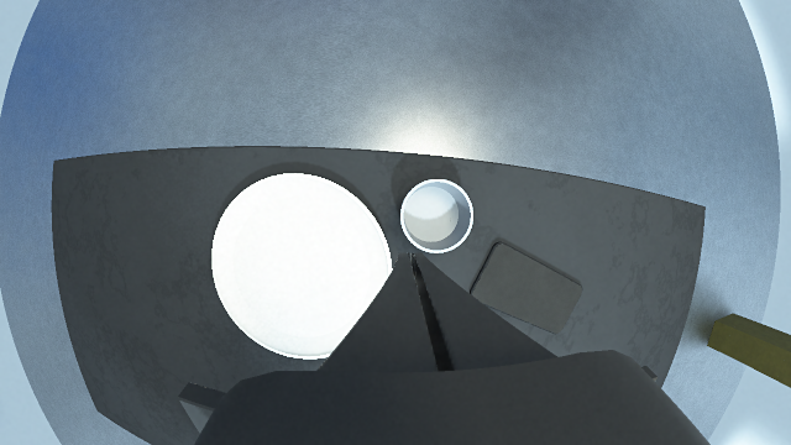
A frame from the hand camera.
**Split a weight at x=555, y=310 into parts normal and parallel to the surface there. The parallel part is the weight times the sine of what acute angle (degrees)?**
Roughly 0 deg

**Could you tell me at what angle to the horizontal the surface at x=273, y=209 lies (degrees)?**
Roughly 0 deg

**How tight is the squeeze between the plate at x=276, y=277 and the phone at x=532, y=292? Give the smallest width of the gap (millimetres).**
Roughly 94 mm

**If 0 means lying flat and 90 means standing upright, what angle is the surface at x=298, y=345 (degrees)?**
Roughly 26 deg

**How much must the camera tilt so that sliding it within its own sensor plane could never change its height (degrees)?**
Roughly 5 deg

